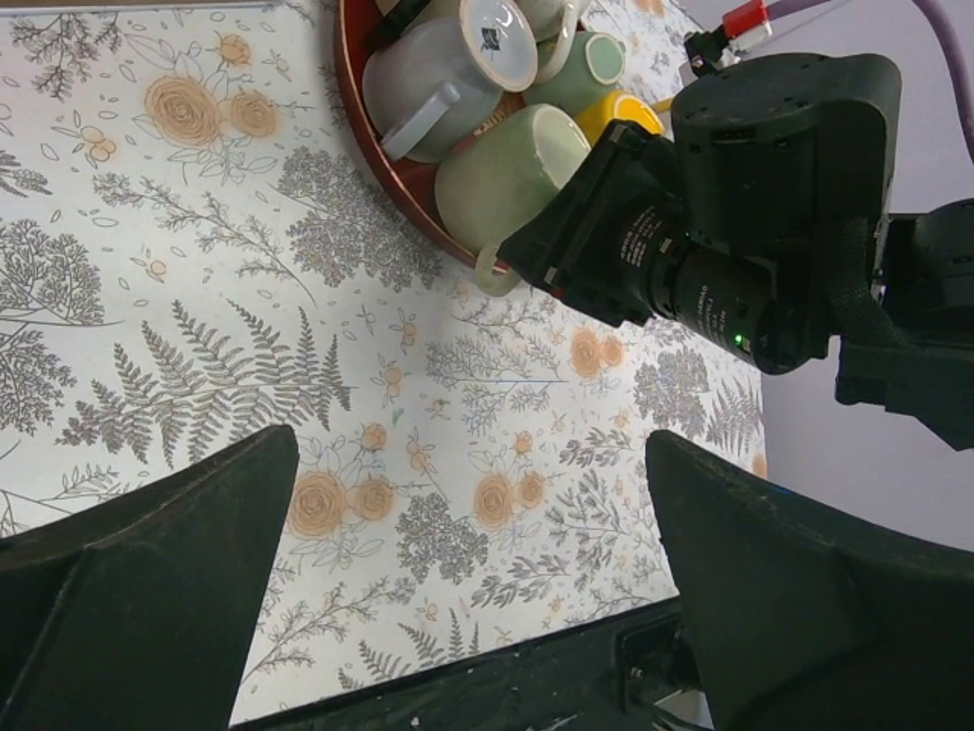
**Question:** Give me the depth of the white mug at <411, 93>.
(A) 84.2 centimetres
(B) 38.3 centimetres
**Answer:** B

**Question:** I'm aiming for the white mug at <411, 93>: left or right from here?
(A) right
(B) left
**Answer:** B

